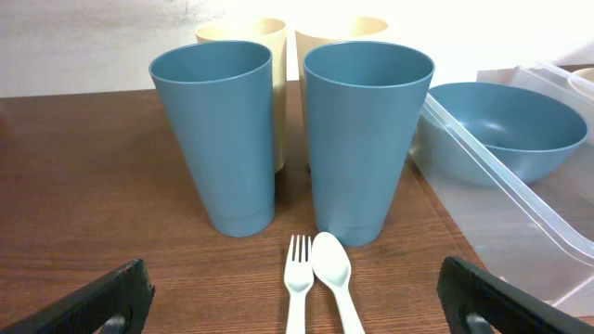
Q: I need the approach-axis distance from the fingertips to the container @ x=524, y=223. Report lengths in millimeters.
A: 97 mm ahead.
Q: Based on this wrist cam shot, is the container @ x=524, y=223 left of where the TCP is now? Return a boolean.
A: False
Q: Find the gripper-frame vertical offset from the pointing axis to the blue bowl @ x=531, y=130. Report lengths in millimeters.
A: In the tool frame, the vertical correction needed to align with the blue bowl @ x=531, y=130 is 51 mm down.
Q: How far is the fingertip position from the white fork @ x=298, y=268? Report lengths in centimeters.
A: Close to 18.0 cm.
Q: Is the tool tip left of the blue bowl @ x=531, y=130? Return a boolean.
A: True
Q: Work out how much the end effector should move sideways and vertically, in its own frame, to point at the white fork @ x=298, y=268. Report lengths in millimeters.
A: The gripper should go 1 mm right and 125 mm down.
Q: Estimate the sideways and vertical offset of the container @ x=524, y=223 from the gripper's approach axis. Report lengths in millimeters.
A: To line the gripper up with the container @ x=524, y=223 in its own frame, it should move 157 mm right and 52 mm down.
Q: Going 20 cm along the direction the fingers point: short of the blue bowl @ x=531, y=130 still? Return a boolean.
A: True
